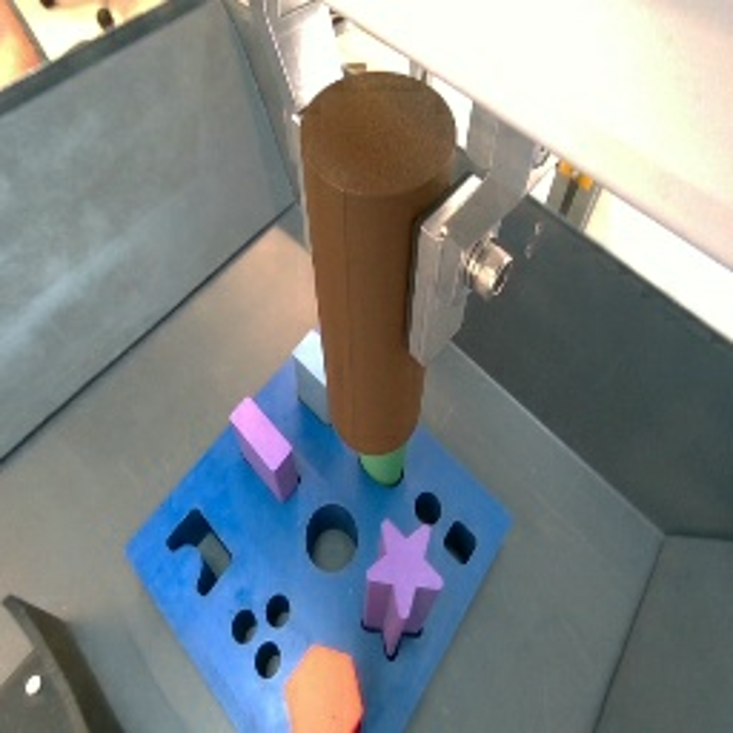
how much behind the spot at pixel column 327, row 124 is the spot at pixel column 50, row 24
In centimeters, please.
The gap is 81.3 centimetres.
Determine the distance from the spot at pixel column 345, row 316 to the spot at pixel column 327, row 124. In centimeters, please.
Around 4.0 centimetres, point to point.
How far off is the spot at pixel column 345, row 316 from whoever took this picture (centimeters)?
13.2 centimetres.
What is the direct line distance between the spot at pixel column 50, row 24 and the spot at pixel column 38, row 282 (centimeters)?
I get 74.4 centimetres.
